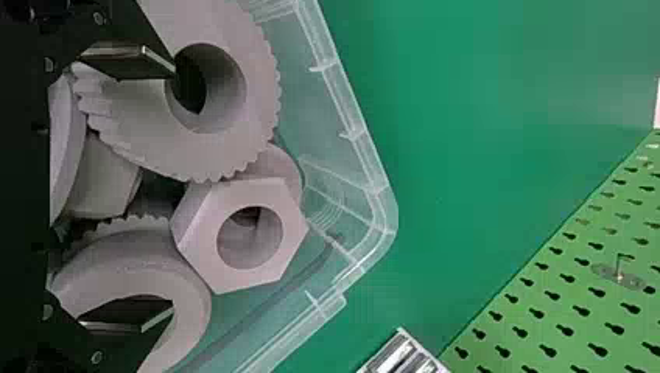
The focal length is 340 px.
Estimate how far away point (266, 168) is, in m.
0.29
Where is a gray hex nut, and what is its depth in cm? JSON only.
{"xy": [238, 254], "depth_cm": 26.9}
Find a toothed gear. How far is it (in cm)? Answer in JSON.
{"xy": [207, 145], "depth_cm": 19.5}
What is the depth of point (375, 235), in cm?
26.6
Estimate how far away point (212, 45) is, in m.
0.18
